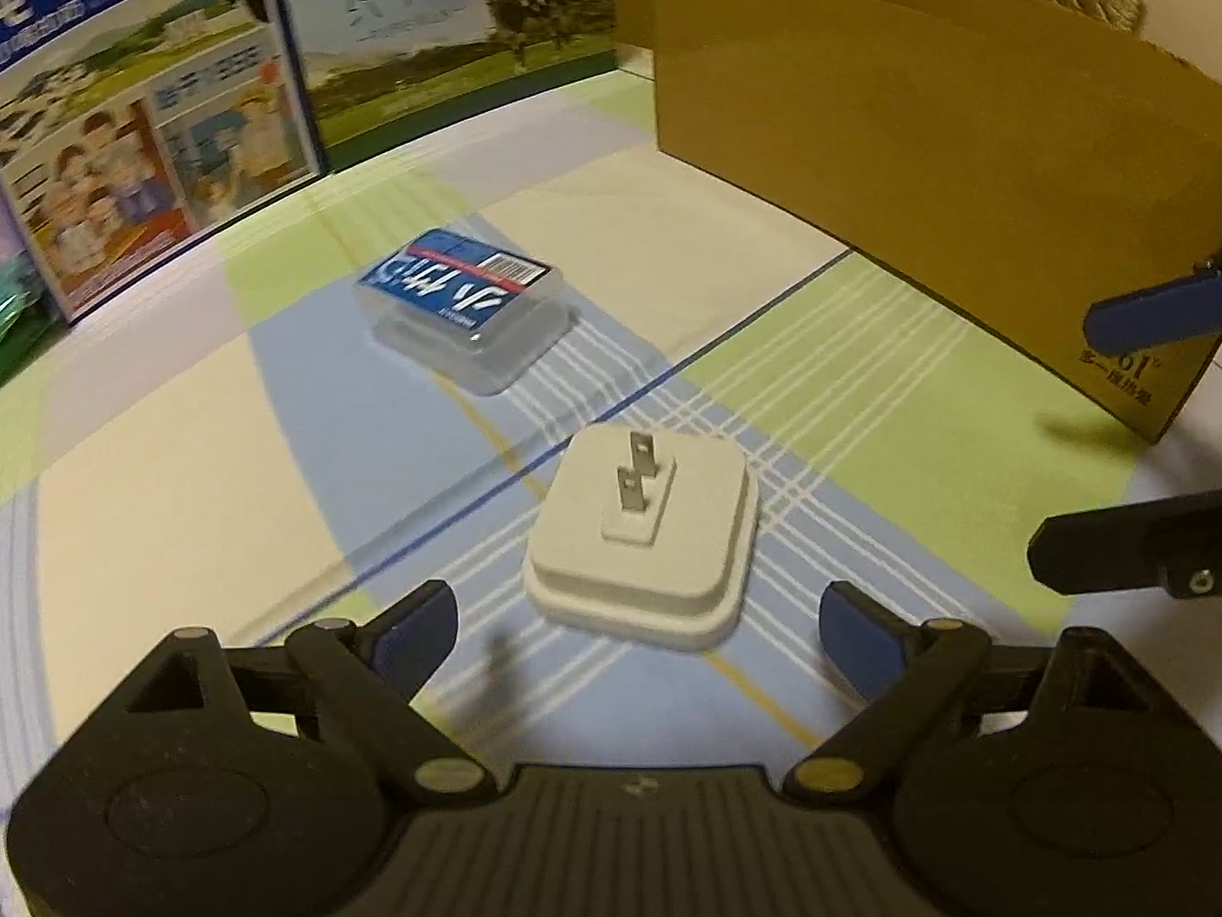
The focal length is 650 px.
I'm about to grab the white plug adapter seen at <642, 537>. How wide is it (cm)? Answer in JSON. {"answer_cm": 6.1}
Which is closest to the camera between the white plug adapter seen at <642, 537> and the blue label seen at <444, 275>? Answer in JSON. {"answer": "white plug adapter"}
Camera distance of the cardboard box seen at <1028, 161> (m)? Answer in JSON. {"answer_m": 0.202}
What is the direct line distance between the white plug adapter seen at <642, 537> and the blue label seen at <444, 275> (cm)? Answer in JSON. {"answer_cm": 14.7}
